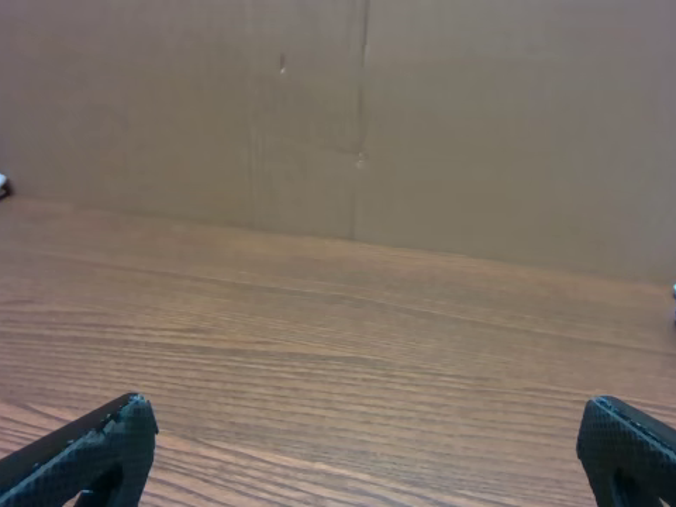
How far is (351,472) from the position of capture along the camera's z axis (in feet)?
0.985

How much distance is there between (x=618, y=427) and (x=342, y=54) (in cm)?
53.8

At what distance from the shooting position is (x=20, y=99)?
66.7 centimetres

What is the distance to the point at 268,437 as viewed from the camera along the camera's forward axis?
325 millimetres

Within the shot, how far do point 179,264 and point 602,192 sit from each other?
0.523m

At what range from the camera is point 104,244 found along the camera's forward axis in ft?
1.981

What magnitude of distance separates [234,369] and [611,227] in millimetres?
482

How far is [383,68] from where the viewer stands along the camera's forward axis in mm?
539

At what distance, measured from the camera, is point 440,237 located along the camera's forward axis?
61.3cm

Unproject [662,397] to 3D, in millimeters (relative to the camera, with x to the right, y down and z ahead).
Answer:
(276, 123, 368)

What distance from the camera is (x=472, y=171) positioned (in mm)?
566

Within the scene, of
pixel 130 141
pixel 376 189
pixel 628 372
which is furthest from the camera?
pixel 130 141

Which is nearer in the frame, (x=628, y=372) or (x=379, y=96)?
(x=628, y=372)

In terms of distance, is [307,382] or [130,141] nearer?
[307,382]

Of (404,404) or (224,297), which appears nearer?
(404,404)

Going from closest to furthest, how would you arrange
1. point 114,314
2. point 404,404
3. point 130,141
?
point 404,404, point 114,314, point 130,141

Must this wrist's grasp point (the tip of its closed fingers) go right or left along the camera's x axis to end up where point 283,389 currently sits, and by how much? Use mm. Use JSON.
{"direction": "left", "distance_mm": 48}

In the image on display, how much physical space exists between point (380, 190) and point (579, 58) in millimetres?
276

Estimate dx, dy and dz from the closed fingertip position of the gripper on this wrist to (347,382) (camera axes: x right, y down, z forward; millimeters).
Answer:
(3, 72, 284)

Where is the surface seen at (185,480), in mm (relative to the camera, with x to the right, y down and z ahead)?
(-95, 143, 293)

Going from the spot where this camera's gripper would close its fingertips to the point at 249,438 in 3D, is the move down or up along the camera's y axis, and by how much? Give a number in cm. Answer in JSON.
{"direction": "down", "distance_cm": 9.6}

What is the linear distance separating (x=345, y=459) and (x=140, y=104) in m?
0.539

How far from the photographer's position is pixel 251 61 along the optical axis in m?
0.570

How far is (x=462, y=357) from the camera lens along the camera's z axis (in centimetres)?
41.4

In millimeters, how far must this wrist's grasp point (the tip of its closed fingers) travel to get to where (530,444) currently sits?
284

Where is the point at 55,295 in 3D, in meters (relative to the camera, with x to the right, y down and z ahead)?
(-0.291, 0.043, 0.489)

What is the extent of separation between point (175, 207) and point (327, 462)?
49.1cm
